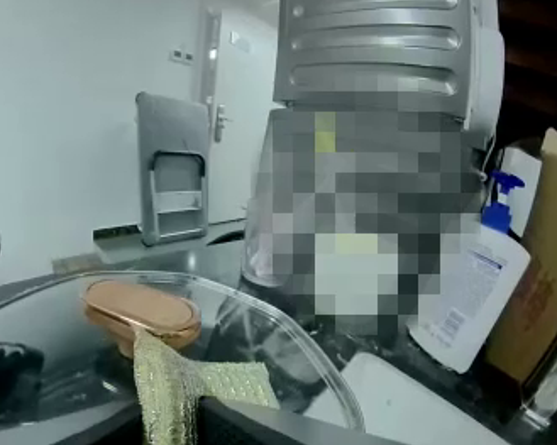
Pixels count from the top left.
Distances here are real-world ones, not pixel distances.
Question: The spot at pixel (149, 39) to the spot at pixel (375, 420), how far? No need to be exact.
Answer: Roughly 230 cm.

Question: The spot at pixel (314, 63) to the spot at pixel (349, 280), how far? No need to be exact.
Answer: Roughly 59 cm.

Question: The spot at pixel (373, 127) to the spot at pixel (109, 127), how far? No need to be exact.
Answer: Roughly 168 cm.

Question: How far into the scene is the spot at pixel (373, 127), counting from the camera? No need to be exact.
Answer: Roughly 59 cm.

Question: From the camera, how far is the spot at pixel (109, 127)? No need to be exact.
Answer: Roughly 150 cm.

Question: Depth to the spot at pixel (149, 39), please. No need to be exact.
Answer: Roughly 159 cm.

